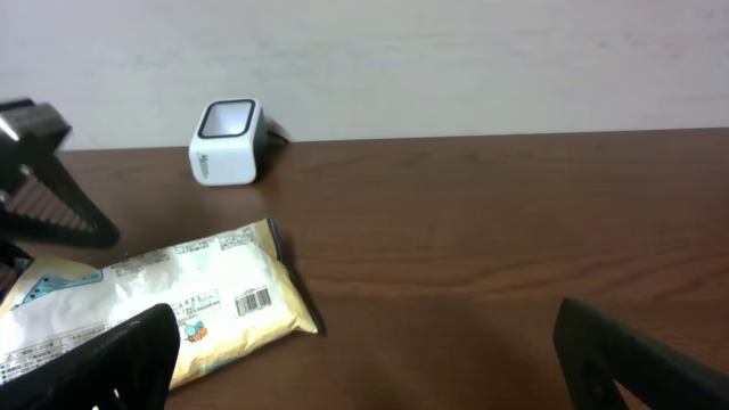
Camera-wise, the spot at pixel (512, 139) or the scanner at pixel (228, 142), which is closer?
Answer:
scanner at pixel (228, 142)
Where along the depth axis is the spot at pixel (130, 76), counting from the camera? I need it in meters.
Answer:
0.578
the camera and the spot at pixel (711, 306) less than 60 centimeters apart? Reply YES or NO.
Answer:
YES.
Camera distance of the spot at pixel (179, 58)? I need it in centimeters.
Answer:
55.7
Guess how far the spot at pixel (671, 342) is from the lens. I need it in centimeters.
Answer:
26.3
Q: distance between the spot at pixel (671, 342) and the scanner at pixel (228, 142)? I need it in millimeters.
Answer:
477
